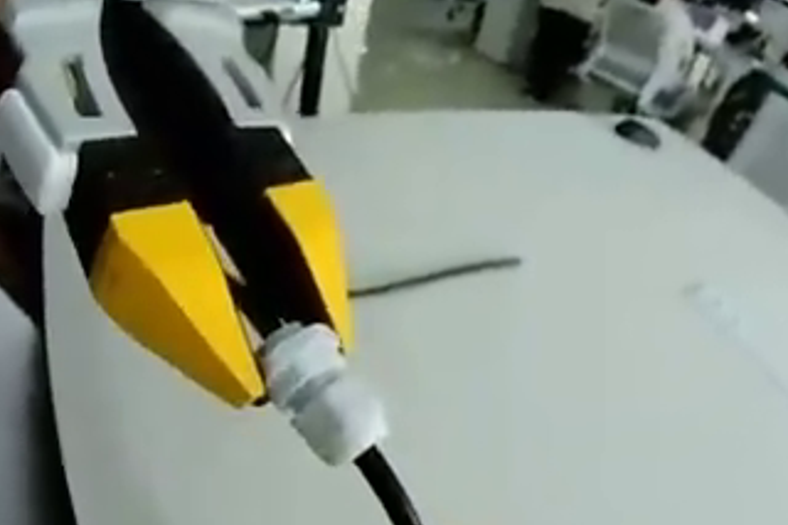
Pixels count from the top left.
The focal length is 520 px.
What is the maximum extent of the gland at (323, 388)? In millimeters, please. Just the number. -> 32
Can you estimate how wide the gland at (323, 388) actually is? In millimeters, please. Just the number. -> 16
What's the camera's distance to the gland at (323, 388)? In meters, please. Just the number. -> 0.103
